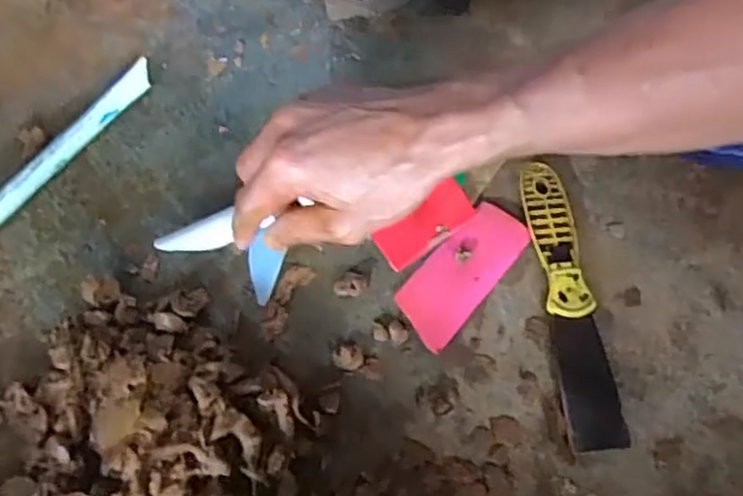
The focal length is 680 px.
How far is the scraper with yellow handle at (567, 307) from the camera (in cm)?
44.6
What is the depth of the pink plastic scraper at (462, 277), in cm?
45.9
